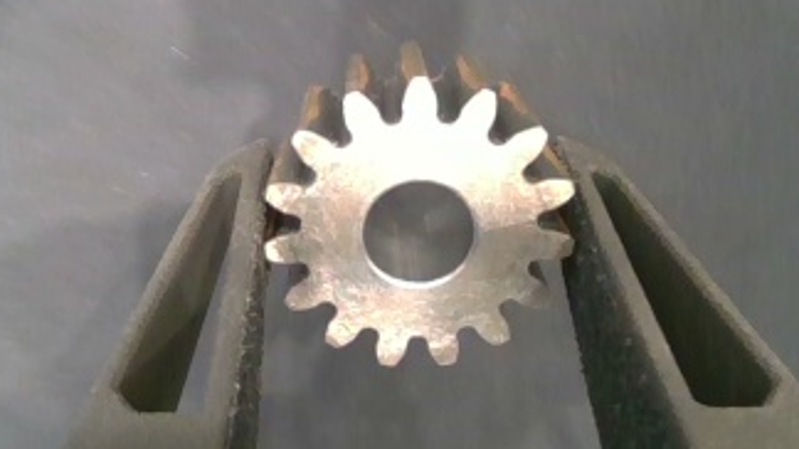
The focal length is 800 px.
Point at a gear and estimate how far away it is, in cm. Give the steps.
Pixel: (413, 151)
Opposite edges: (365, 330), (481, 87)
Size in pixels = √((481 − 365)² + (330 − 87)²) = 269 px
Physical size ≈ 3.6 cm
Depth = focal length × physical size / size in pixels = 800 × 3.6 / 269 = 10.7 cm
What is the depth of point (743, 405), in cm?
8.0
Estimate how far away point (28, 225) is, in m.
0.189
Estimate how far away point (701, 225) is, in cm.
18.2
